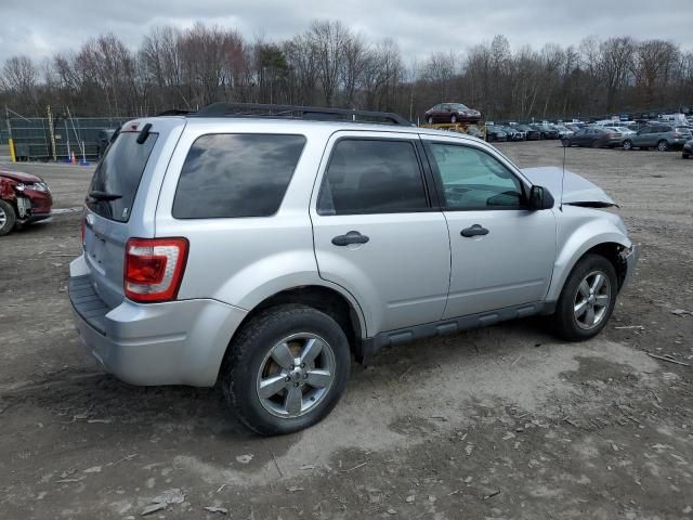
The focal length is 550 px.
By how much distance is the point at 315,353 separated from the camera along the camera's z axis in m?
3.29

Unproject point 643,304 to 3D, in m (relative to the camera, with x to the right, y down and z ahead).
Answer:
(3.12, 0.47, 5.77)

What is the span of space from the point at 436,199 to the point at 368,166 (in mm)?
562

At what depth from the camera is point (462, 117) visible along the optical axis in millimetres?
39844

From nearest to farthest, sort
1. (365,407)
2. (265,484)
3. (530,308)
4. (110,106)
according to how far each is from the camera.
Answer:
(265,484) < (365,407) < (530,308) < (110,106)

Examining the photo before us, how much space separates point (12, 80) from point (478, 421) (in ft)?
303

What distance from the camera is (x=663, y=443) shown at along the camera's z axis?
3.27 m

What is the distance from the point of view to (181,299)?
2.81 meters

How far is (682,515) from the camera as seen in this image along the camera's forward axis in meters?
2.67

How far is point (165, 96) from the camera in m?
79.6

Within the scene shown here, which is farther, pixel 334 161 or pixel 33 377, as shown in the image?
pixel 33 377

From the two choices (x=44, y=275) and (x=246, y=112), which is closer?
(x=246, y=112)

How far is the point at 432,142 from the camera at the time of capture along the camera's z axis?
3850mm

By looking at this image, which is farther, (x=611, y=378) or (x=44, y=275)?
(x=44, y=275)

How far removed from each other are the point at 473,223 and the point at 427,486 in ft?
5.92

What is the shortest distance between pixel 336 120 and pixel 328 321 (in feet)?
4.43

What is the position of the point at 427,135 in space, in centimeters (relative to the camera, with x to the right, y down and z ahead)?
(56, -87, 384)

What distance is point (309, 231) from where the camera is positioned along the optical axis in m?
3.14

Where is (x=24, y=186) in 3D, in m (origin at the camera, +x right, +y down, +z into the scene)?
(-5.57, -1.26, 9.50)

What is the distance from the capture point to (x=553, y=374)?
13.7 feet

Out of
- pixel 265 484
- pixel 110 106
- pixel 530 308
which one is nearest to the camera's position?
pixel 265 484

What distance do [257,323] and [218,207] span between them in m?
0.67

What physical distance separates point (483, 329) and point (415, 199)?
192 centimetres
